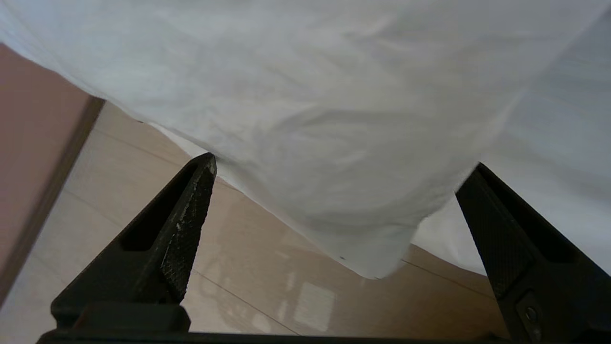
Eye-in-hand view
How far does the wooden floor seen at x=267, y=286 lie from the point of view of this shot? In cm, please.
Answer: 61.0
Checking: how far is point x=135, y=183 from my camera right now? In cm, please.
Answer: 79.2
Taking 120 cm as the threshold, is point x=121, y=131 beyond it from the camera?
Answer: nope
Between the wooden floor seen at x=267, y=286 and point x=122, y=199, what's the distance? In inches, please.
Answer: 18.4
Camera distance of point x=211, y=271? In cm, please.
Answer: 66.6
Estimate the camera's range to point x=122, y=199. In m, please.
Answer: 0.800
